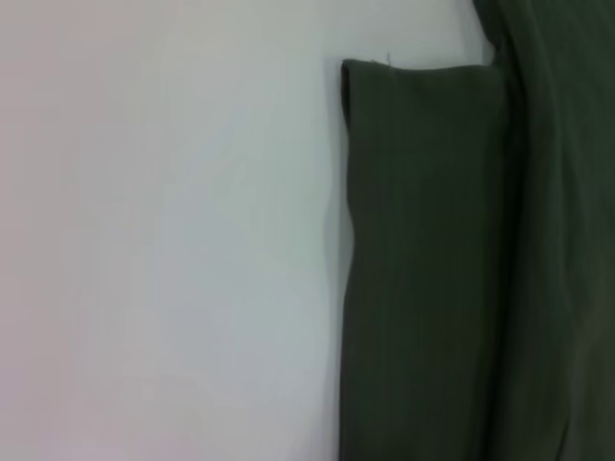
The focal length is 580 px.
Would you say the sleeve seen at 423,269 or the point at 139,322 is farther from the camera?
sleeve seen at 423,269
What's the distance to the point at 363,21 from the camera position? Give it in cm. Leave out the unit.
25.7
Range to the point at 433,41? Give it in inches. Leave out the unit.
10.7
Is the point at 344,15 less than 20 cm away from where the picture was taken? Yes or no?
no
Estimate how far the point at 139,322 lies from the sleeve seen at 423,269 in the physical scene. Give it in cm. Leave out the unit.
11.2
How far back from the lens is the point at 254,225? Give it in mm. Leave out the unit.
210
